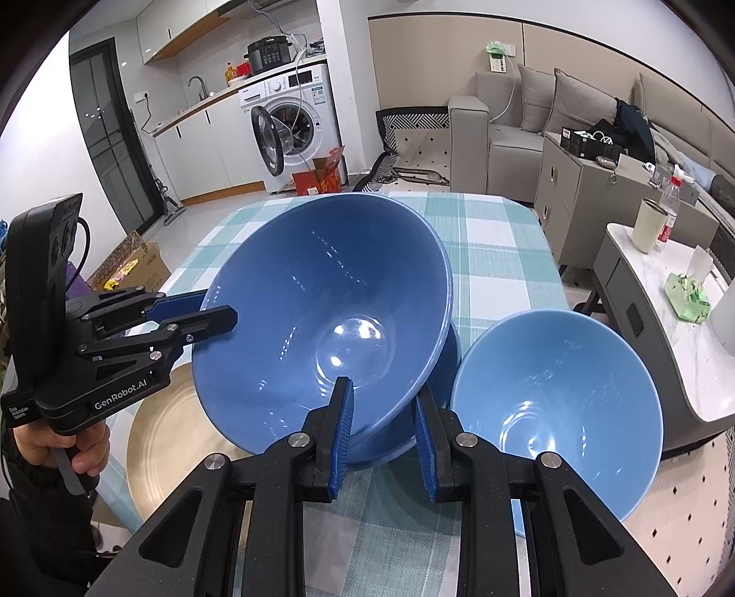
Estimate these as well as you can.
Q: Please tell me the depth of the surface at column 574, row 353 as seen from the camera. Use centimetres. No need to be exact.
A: 19 cm
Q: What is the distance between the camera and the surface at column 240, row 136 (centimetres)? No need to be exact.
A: 151 cm
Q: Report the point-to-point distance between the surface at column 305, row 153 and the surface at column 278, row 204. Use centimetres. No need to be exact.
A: 121 cm
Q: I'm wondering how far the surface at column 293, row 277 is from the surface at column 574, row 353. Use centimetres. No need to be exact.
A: 23 cm
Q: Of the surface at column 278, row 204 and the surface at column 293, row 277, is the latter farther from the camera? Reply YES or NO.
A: NO
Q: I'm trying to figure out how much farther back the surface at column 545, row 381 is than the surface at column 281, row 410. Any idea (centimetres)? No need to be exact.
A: 4 cm
